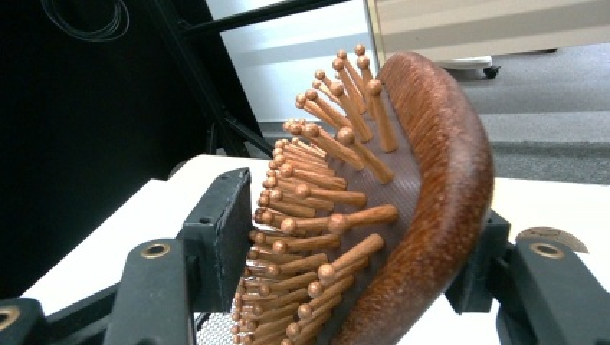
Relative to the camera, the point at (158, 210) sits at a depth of 45.7cm.
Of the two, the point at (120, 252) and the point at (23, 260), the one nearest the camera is the point at (120, 252).
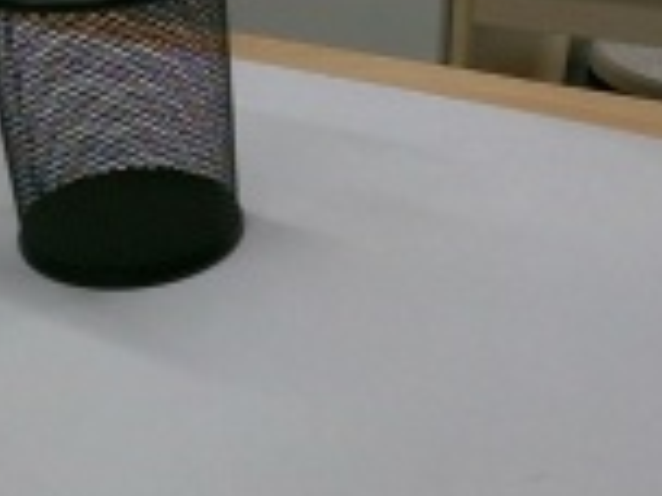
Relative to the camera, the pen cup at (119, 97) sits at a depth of 28.6cm.
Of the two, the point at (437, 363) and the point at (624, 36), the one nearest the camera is the point at (437, 363).
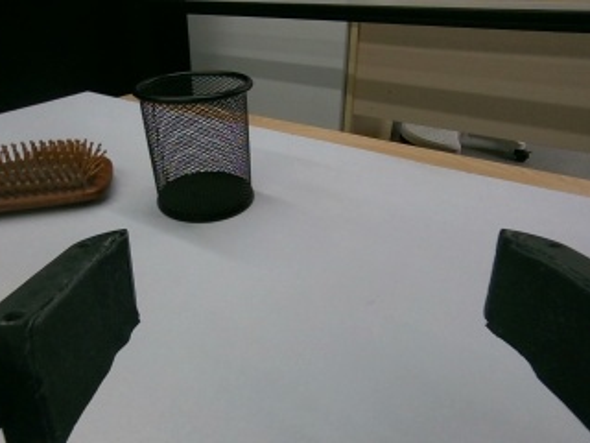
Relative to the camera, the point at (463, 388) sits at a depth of 19.5cm.
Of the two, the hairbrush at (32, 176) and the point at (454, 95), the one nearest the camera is the hairbrush at (32, 176).
